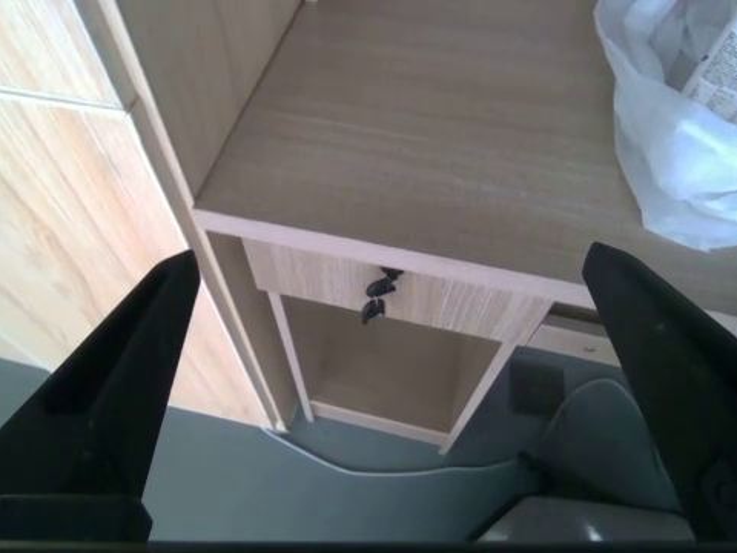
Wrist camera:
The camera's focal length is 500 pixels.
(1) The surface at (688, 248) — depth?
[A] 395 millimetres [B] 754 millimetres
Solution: A
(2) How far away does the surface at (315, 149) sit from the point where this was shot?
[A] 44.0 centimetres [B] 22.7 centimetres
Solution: A
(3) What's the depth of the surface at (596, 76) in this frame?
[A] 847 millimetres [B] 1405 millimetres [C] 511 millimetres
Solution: C
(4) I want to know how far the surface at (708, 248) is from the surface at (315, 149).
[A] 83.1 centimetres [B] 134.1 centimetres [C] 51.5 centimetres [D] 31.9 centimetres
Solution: D
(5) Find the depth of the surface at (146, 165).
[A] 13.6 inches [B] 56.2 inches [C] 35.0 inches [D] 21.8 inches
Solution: A
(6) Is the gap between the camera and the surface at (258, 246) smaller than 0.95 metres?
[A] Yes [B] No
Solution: A
